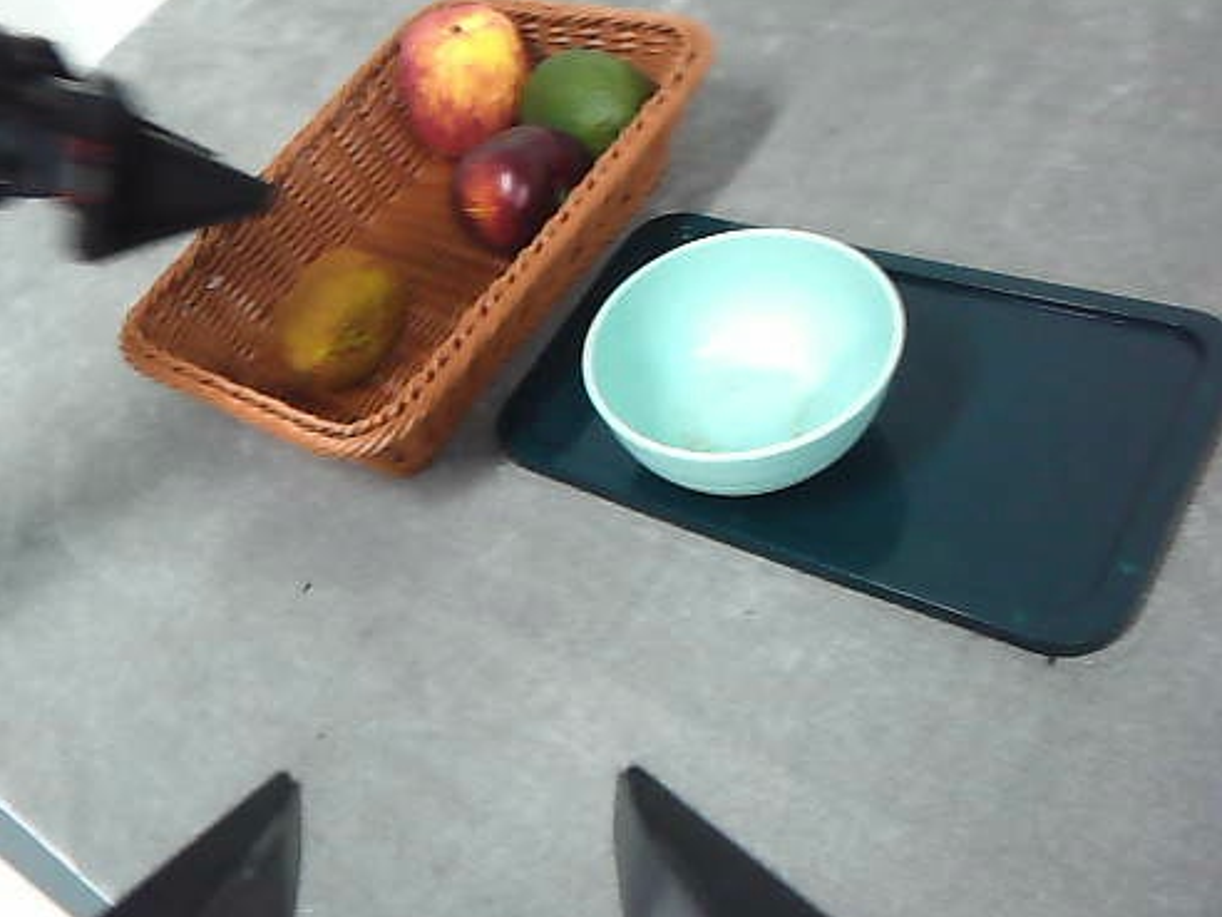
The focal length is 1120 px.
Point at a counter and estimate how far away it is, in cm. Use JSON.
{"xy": [458, 617], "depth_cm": 47.3}
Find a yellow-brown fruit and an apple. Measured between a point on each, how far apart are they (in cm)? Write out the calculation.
Yellow-brown fruit: at (341, 311), depth ~ 52.6 cm
Apple: at (463, 73), depth ~ 57.5 cm
Offset in the image plane ~ 14.4 cm
Depth offset = 57.5 - 52.6 = 4.9 cm
Straight-line distance = sqrt(offset in the image plane**2 + depth offset**2) = sqrt(14.4**2 + 4.9**2) = 15.2 cm
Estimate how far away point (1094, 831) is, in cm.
35.5
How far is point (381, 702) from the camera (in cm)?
46.1
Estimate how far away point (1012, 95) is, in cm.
54.2
